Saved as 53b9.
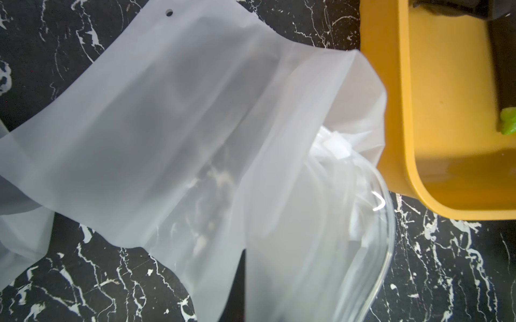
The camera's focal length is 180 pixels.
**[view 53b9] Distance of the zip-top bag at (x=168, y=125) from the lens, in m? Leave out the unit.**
0.182

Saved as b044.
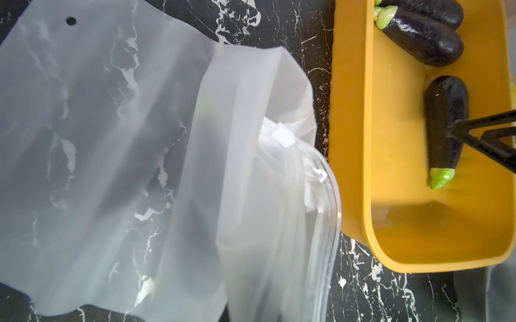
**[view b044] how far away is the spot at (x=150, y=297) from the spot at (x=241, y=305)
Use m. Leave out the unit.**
0.148

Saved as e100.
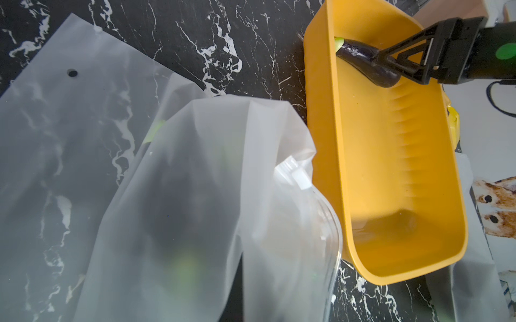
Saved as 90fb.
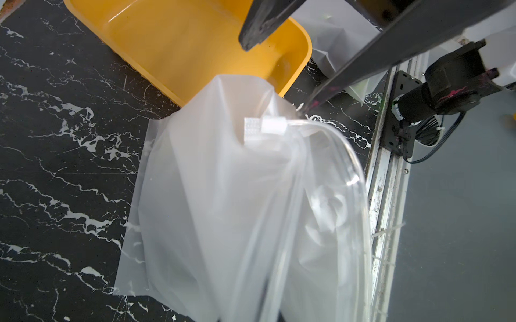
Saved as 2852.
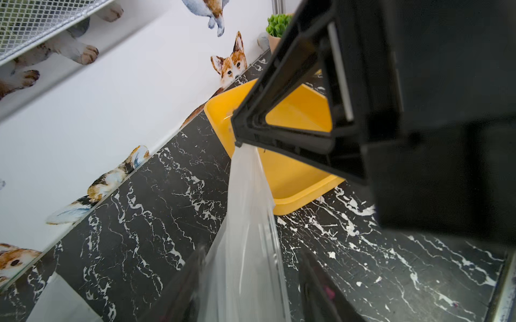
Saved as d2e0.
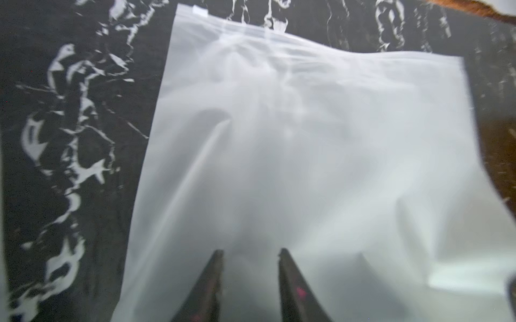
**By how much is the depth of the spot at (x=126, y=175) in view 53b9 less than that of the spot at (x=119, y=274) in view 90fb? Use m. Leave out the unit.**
0.078

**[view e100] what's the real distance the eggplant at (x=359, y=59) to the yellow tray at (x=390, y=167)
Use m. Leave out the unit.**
0.180

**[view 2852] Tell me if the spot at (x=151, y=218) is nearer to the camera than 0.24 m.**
No

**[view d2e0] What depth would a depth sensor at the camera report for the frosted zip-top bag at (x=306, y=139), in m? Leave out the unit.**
0.139

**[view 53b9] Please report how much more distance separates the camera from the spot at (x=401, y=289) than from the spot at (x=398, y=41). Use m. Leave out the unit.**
0.078

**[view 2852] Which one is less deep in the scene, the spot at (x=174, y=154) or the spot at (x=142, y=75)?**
spot at (x=142, y=75)

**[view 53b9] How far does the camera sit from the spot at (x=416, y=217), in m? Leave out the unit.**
0.219

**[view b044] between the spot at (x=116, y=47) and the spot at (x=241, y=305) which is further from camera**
spot at (x=116, y=47)

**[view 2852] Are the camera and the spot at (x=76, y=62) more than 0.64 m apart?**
No

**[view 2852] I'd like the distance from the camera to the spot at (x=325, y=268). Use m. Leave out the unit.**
0.314

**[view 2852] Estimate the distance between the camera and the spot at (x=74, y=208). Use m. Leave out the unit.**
0.478

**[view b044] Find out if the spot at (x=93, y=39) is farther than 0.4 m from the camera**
No

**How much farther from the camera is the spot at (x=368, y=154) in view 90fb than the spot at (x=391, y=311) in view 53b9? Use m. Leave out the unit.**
0.158

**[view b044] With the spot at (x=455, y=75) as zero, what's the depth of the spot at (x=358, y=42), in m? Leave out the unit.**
-0.092

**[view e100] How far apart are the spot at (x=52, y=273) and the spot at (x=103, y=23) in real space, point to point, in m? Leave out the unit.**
0.218

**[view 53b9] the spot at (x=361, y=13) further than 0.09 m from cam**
Yes

